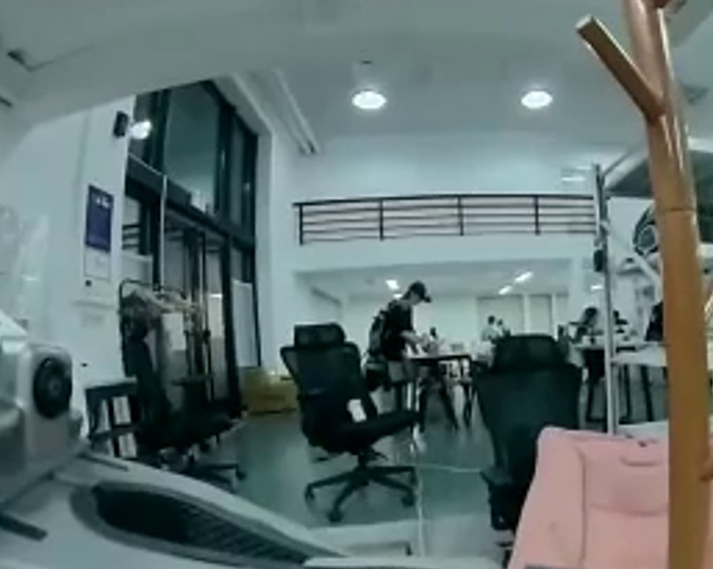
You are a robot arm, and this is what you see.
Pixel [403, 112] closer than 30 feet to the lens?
Yes
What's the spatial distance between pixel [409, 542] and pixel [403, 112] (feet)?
17 feet
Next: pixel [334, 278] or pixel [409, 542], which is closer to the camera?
Pixel [409, 542]
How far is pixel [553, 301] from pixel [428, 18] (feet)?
14 feet
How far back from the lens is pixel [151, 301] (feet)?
11 feet
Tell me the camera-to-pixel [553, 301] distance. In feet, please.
17 feet
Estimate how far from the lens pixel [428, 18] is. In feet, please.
6 feet
